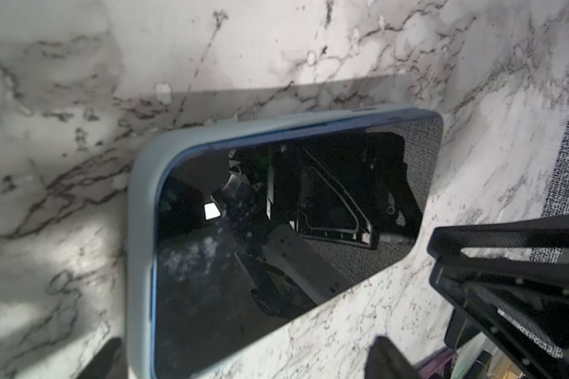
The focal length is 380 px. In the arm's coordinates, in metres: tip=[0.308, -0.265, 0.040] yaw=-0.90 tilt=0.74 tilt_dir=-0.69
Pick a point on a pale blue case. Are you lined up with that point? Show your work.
Pale blue case: pixel (139, 265)
Going straight down, the gripper lands at: (192, 316)
Gap right in the image ≈ -0.012 m
Gap up in the image ≈ 0.019 m
Image right, in the arm's axes = (cos(yaw), sin(yaw)) = (cos(-0.90), sin(-0.90)) = (0.622, -0.783)
Image up, in the arm's axes = (-sin(yaw), cos(yaw)) = (0.783, 0.622)
Move = gap right × image right + gap up × image up = -0.012 × (0.622, -0.783) + 0.019 × (0.783, 0.622) = (0.007, 0.021) m
Goal = tip + move = (0.308, -0.265) + (0.007, 0.021) = (0.315, -0.244) m
Distance to move = √(0.007² + 0.021²) = 0.022 m
Lined up (within 0.02 m)? 0.022 ≥ 0.02, so no
